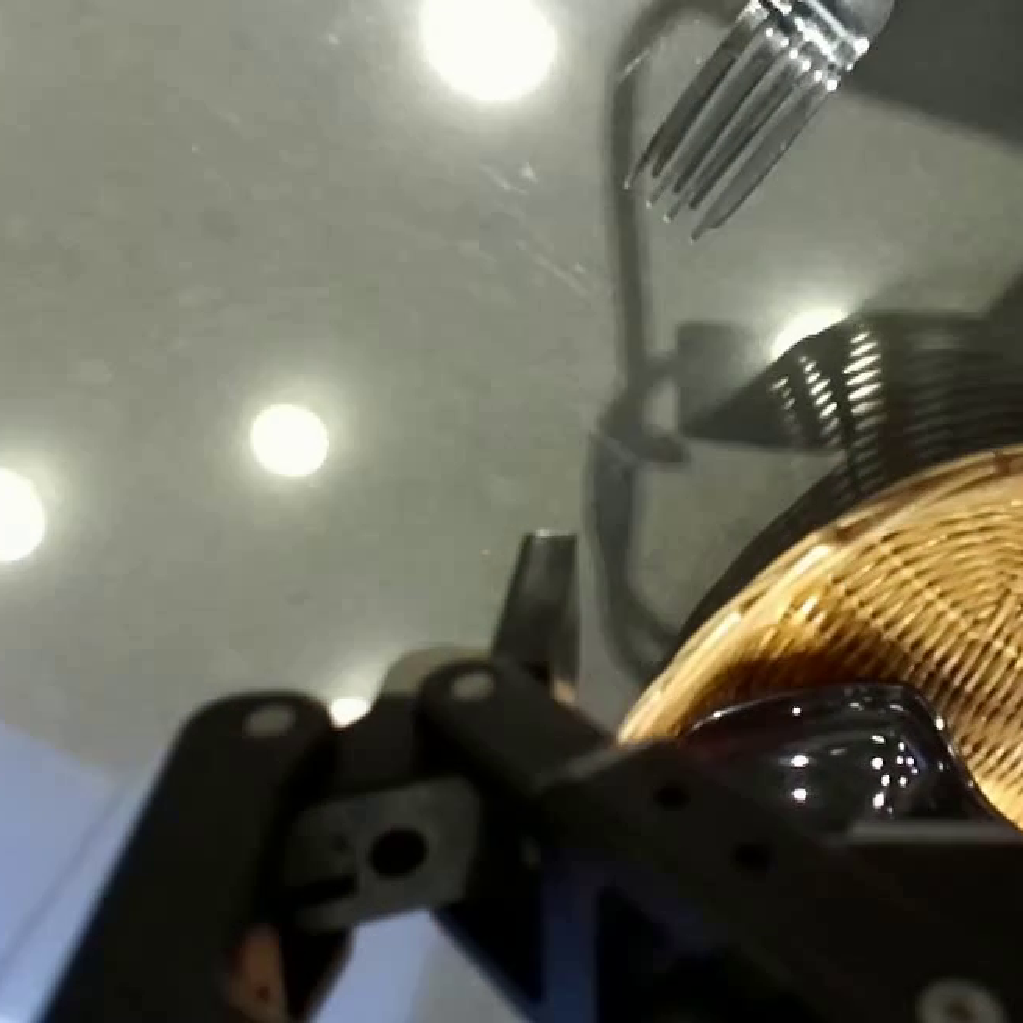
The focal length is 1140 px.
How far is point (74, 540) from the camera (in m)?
0.321
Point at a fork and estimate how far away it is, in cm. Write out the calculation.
Pixel: (780, 63)
Endpoints: (742, 11), (838, 86)
Size in the image = √((838 - 742)² + (86 - 11)²) = 122 px
True size ≈ 2.6 cm
Depth = focal length × true size / size in the image = 1140 × 2.6 / 122 = 24.3 cm
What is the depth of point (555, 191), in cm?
26.4
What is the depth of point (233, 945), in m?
0.081
